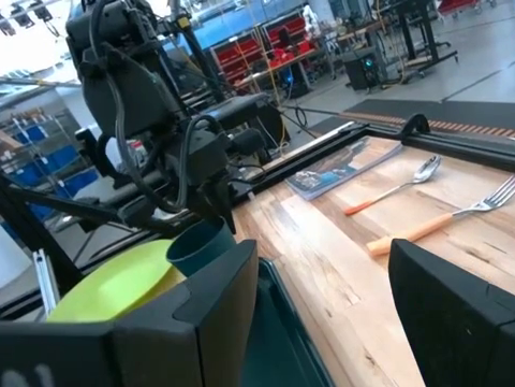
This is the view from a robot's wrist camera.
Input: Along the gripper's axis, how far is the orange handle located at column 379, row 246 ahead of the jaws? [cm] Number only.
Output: 29
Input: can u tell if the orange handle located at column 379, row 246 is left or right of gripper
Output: right
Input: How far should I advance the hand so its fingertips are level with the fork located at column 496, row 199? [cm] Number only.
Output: 30
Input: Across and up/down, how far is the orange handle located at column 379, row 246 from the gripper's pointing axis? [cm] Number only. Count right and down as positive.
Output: 10, 16
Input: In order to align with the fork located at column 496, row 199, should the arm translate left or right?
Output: right
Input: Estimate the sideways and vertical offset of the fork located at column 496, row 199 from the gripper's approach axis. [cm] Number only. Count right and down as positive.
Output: 24, 10
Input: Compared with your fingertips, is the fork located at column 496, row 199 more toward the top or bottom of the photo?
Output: top
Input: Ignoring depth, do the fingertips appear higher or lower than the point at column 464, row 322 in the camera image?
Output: higher
